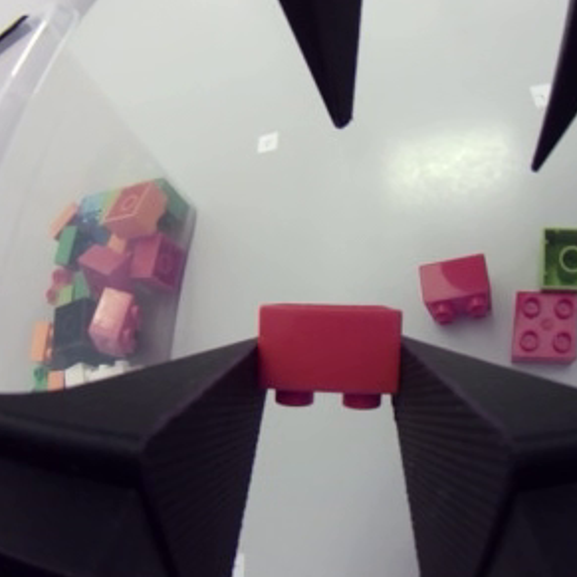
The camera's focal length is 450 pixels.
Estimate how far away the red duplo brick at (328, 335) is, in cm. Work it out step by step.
Physical span ≈ 2.0 cm
Edges: (328, 391), (329, 305)
Apparent span = sqrt((329 - 328)^2 + (391 - 305)^2) = 86 px
Depth = focal length * physical span / apparent span = 450 * 2.0 / 86 = 10.5 cm
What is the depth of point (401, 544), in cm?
17.9
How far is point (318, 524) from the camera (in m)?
0.197
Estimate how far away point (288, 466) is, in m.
0.217
